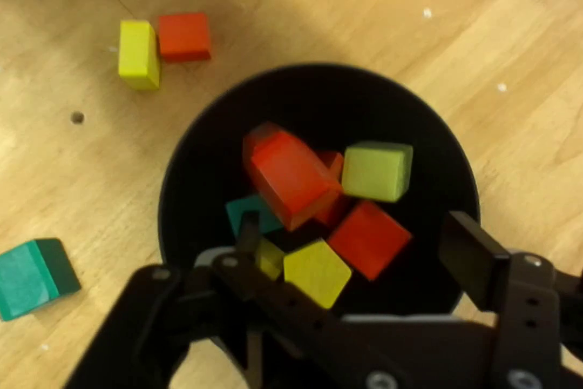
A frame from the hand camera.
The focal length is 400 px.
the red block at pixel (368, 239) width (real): 37 millimeters
